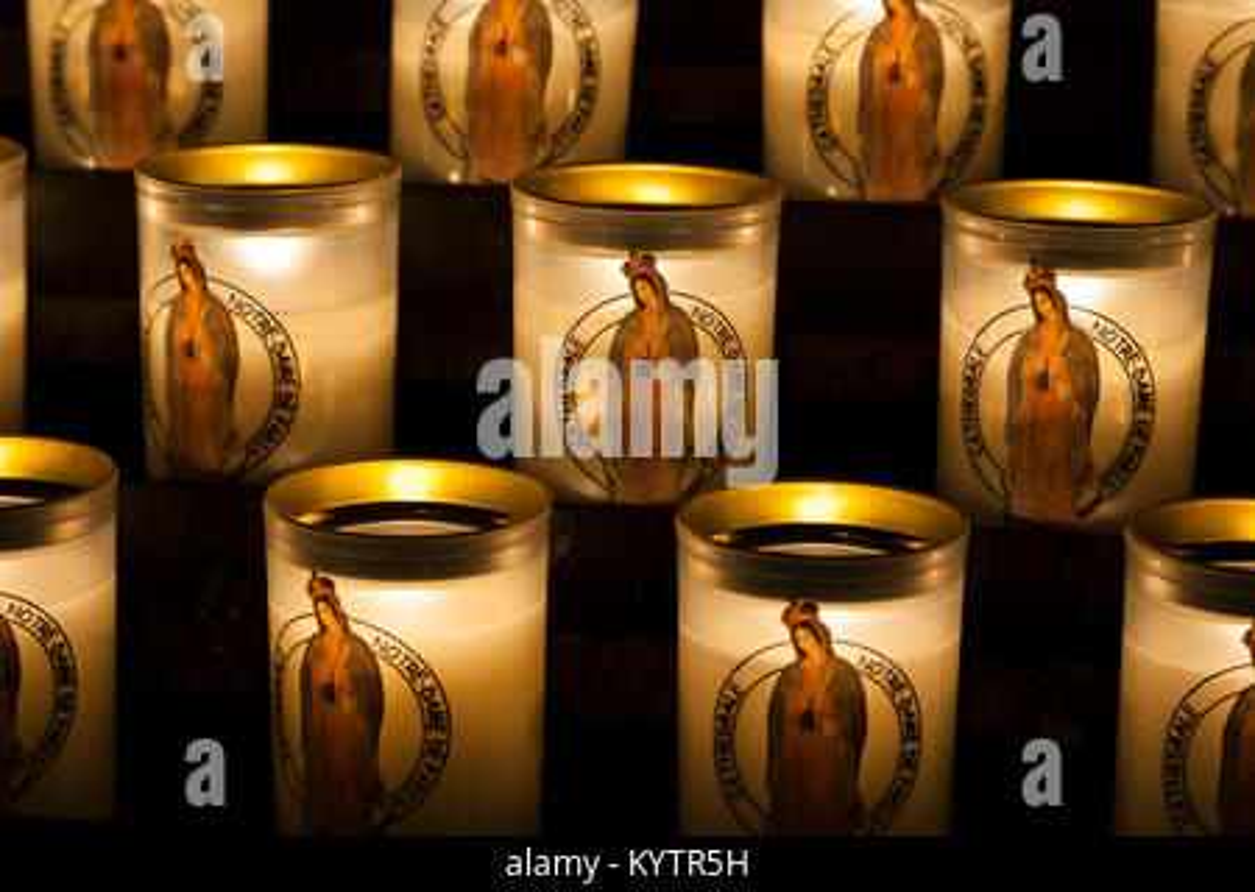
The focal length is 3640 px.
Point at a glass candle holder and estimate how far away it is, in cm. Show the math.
Position in the image: (408, 648)
Opposite edges: (405, 461), (408, 834)
Size in pixels = sqrt((408 - 405)**2 + (834 - 461)**2) = 373 px
Real size ~ 8.4 cm
Depth = focal length * real size / size in pixels = 3640 * 8.4 / 373 = 82.0 cm
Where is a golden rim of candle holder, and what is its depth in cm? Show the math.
Position in the image: (824, 519)
Opposite edges: (679, 536), (966, 544)
Size in pixels = sqrt((966 - 679)**2 + (544 - 536)**2) = 287 px
Real size ~ 6.6 cm
Depth = focal length * real size / size in pixels = 3640 * 6.6 / 287 = 83.7 cm
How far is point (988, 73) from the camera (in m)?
0.937
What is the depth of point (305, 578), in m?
0.809
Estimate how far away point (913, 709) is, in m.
0.809
